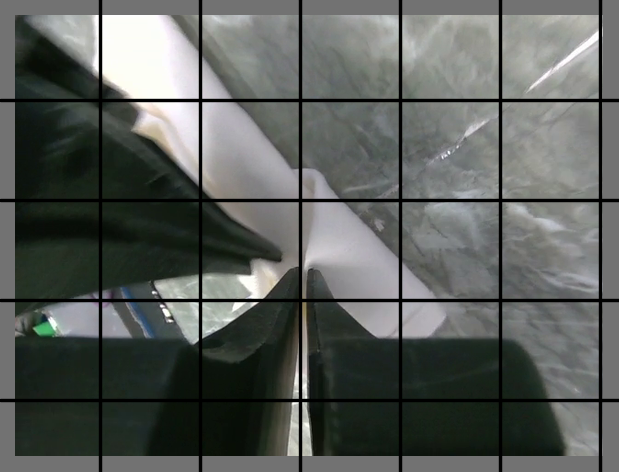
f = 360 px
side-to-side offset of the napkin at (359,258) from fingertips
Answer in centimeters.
right by 2.5cm
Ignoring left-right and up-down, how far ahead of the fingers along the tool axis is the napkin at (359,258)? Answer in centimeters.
1.2cm
